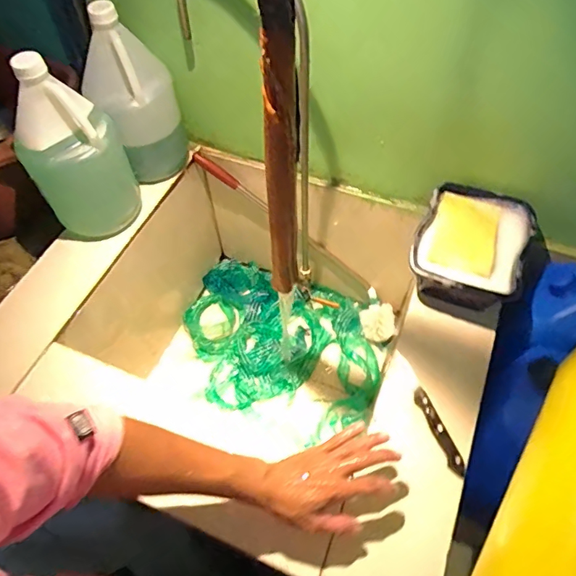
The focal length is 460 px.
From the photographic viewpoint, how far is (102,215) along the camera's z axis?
0.84 m

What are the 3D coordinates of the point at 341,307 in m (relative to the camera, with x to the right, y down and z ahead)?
(0.130, 0.047, 1.134)

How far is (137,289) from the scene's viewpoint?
1.08m

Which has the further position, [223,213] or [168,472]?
[223,213]

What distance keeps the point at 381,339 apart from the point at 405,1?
69.0 cm

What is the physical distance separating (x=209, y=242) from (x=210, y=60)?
423mm

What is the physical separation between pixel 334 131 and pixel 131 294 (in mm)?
596

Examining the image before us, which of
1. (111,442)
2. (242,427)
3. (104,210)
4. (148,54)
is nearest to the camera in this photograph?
(111,442)

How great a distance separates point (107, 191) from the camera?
785 millimetres

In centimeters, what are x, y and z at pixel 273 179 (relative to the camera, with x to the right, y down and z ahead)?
(-1.8, -13.8, 58.7)

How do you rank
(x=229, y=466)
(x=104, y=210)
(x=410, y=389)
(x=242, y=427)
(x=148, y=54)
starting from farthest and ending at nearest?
(x=242, y=427), (x=104, y=210), (x=148, y=54), (x=410, y=389), (x=229, y=466)

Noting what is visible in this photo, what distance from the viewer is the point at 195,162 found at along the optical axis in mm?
984

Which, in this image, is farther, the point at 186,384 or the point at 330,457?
the point at 186,384

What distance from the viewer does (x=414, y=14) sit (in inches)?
26.01

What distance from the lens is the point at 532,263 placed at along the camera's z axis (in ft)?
2.51

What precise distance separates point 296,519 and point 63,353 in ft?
1.49

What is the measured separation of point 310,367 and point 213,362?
0.760ft

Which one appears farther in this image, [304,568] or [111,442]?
[304,568]

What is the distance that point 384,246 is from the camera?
1.31m

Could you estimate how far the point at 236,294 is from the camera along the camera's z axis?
121.7 centimetres

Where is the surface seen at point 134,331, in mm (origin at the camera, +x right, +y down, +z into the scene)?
(-375, 107, 1127)

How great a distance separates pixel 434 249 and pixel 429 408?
0.24 meters

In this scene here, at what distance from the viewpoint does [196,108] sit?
92.3 cm
